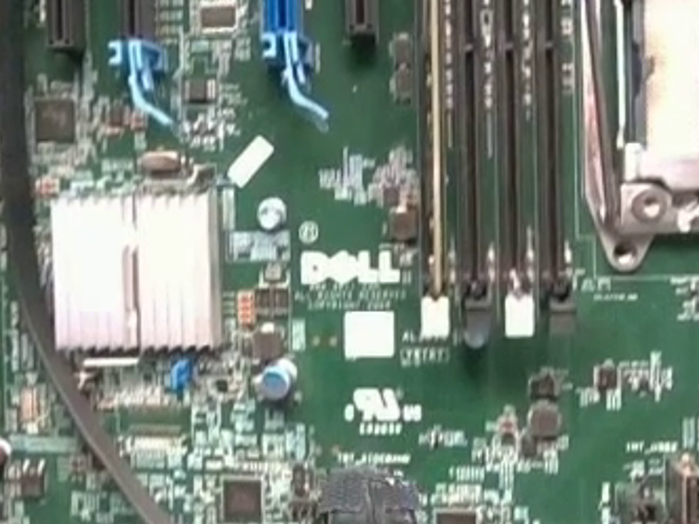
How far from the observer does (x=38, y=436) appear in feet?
0.763

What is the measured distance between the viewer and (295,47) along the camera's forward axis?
0.207 metres

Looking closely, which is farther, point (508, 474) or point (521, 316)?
point (508, 474)

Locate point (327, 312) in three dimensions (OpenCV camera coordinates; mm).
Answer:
(-6, 13, 225)

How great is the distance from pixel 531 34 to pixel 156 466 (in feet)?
0.505

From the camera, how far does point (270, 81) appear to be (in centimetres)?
22.2

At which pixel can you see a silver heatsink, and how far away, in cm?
(133,270), 22.0 cm

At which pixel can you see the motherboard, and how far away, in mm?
[340, 274], 224 mm

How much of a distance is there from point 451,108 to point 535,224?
0.037 m

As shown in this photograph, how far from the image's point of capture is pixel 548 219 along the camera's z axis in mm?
216

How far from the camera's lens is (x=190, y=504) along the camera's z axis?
230 millimetres

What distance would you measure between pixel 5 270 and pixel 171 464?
0.236 ft

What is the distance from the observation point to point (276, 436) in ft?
0.745

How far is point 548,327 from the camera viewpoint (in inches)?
8.66

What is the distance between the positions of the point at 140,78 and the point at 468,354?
0.113 m

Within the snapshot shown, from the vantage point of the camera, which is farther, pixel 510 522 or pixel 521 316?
pixel 510 522

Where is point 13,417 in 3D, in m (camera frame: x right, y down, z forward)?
(-0.095, 0.044, 0.233)

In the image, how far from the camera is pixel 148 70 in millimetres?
214
